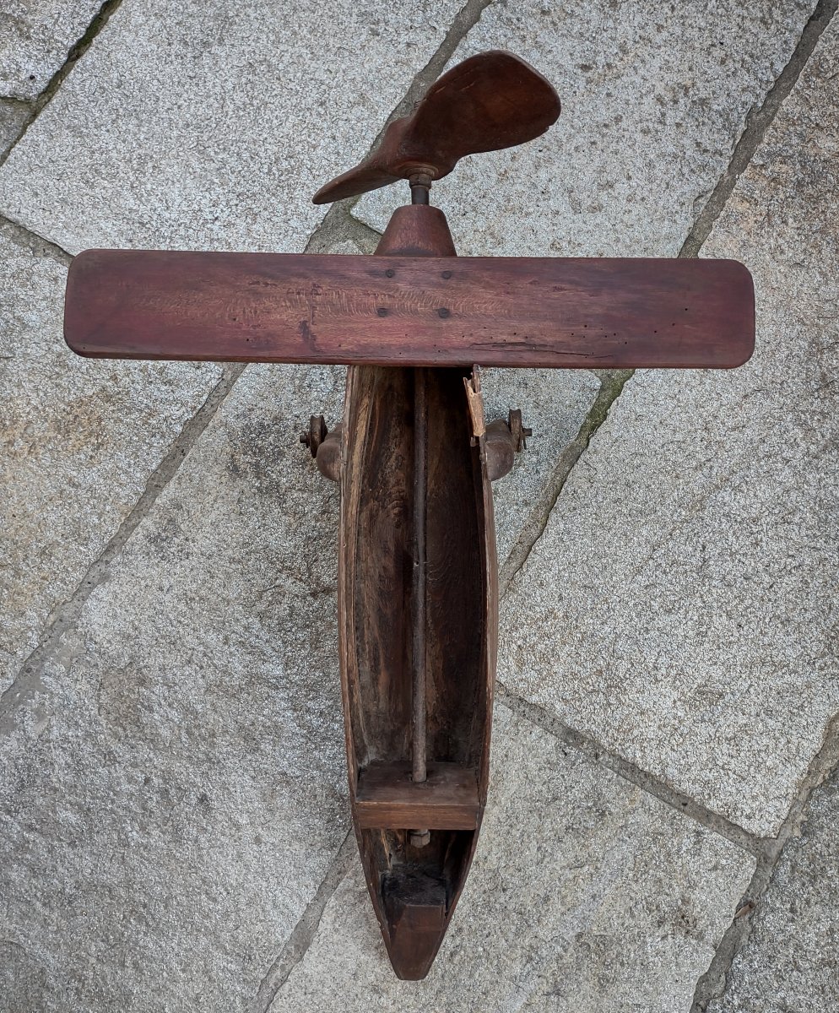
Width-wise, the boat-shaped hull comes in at 4 inches.
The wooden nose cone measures 2 inches across.
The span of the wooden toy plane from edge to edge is 18 inches.
